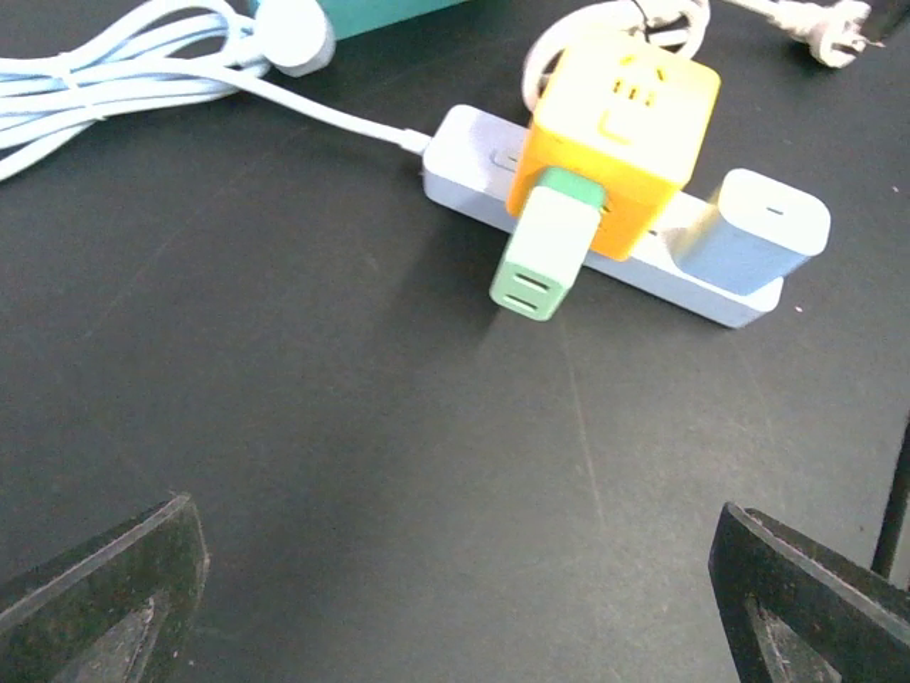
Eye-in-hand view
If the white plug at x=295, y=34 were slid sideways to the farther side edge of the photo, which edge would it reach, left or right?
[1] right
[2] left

[1]

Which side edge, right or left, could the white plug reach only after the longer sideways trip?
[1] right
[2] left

[1]

